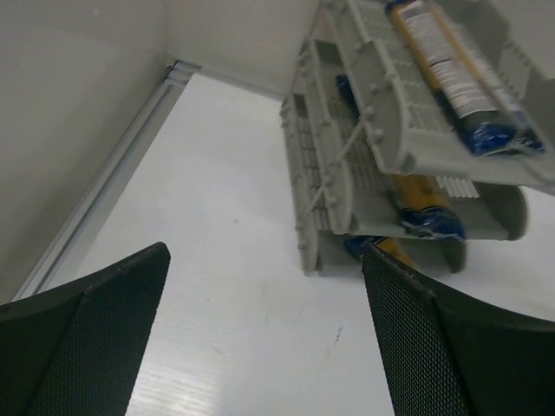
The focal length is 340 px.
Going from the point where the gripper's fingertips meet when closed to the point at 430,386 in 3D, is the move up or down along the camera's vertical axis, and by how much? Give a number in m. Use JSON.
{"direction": "down", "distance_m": 0.023}

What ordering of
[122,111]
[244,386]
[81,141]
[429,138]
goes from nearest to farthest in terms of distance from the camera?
1. [429,138]
2. [244,386]
3. [81,141]
4. [122,111]

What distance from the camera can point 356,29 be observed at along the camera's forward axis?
36.0 centimetres

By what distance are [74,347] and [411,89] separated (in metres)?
0.390

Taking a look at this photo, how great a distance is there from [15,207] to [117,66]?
9.18 inches

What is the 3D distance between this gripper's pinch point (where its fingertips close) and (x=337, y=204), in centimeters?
22.3

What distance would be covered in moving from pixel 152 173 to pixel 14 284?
204 millimetres

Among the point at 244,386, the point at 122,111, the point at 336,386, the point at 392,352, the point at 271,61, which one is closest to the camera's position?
the point at 392,352

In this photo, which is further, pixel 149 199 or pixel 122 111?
pixel 122 111

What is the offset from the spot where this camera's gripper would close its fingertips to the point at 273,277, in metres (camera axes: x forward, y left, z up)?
(0.284, -0.001, -0.068)

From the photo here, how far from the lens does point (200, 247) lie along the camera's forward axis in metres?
0.430

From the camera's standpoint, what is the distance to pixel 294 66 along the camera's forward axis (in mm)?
608

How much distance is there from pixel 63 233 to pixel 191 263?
0.159 meters

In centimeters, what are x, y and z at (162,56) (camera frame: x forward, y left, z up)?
(61.4, 20.8, 28.0)

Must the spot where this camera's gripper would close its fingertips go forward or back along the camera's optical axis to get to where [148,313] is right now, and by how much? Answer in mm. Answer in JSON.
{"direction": "back", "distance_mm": 20}

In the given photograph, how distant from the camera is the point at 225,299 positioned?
0.402m

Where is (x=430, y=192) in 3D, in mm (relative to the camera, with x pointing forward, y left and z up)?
(371, -168, 20)

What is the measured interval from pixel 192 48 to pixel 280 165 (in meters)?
0.286

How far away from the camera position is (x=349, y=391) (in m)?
0.381

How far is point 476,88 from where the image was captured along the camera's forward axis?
13.88 inches

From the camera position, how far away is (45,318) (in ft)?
0.251

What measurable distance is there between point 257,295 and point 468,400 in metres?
0.362

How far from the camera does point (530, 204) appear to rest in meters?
0.654

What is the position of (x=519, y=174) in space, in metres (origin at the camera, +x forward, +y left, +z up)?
(0.316, -0.227, 0.034)

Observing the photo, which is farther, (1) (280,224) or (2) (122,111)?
(2) (122,111)

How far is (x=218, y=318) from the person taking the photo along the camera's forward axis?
38.8 centimetres

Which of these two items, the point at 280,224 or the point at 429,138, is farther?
the point at 280,224
